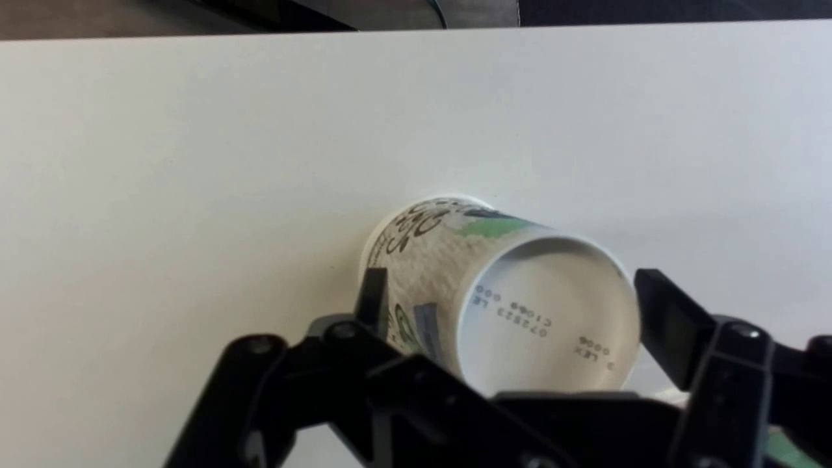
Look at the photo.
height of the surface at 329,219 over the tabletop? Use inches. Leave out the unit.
0.0

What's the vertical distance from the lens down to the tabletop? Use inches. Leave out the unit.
10.1

